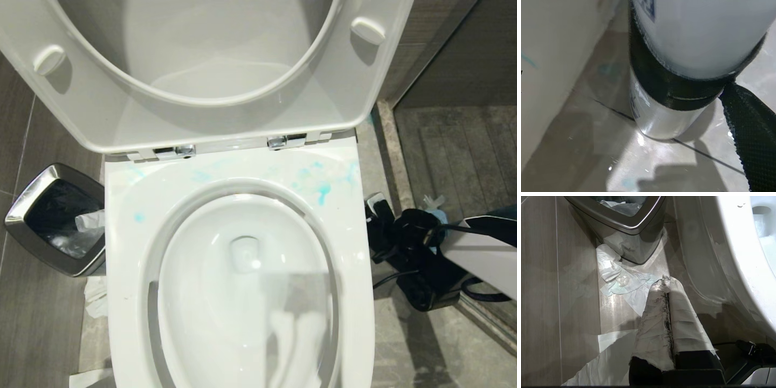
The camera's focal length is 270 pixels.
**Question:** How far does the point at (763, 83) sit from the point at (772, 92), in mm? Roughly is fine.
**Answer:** 12 mm

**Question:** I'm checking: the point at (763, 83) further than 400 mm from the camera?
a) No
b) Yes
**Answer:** a)

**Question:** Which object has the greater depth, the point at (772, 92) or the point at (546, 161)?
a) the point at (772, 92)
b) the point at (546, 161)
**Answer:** a)

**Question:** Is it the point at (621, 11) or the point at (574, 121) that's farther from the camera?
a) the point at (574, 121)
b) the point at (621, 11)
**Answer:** b)

